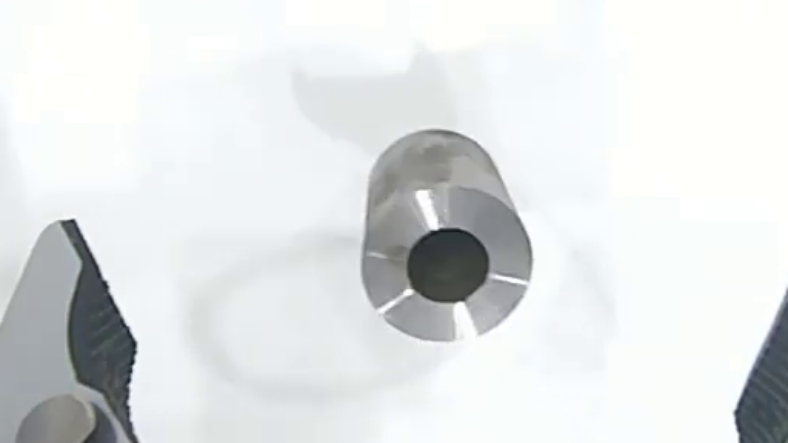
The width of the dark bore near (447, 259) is 0.02 meters.
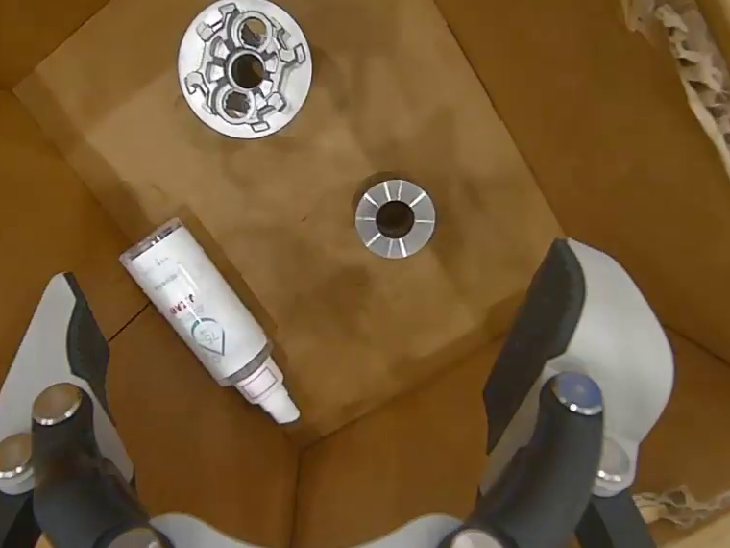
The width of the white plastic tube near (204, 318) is 0.04 meters.
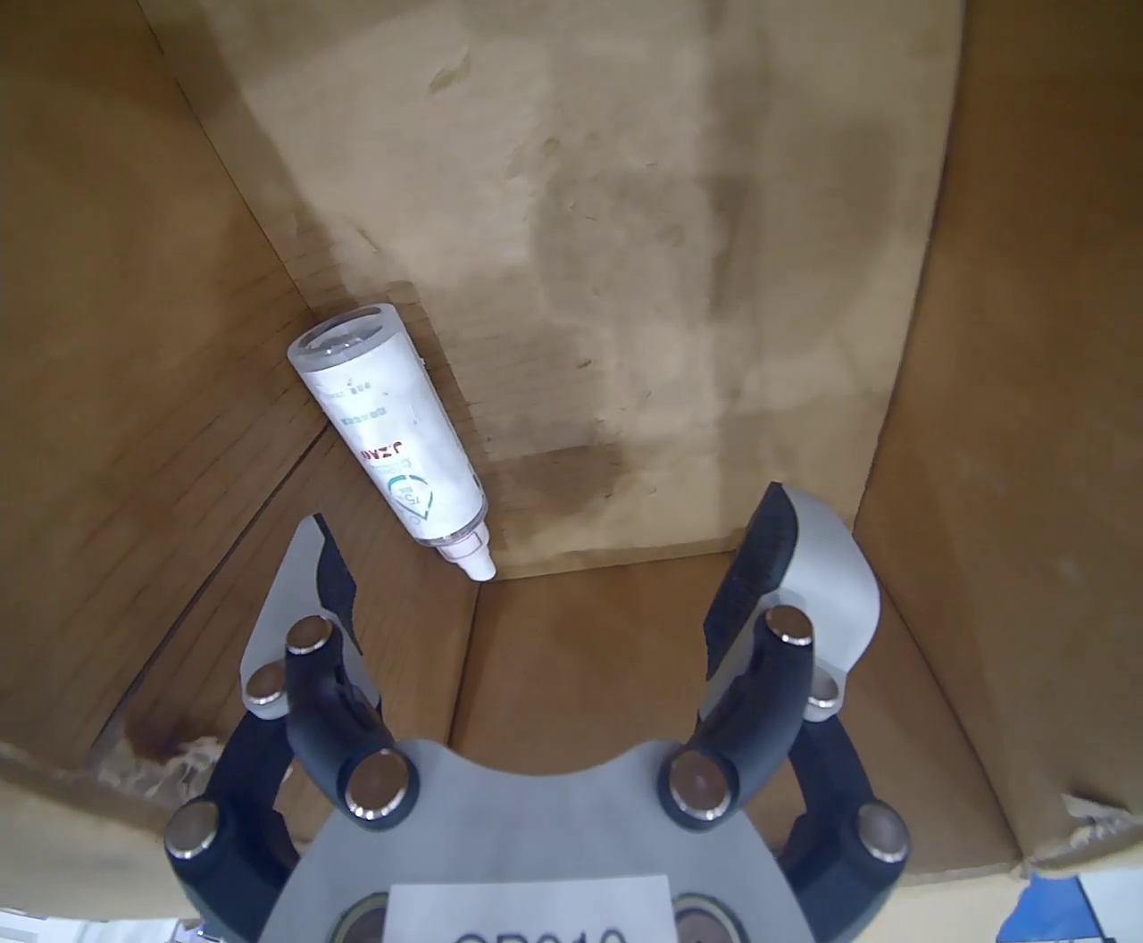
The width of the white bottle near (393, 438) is 0.04 meters.
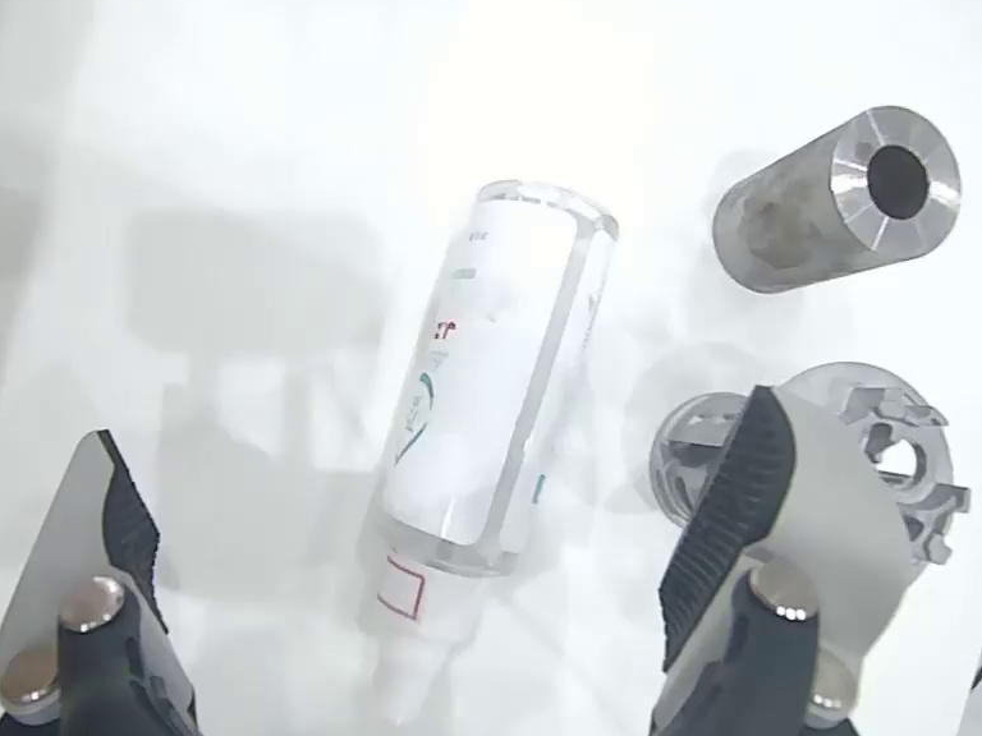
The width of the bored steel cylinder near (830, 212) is 0.04 meters.
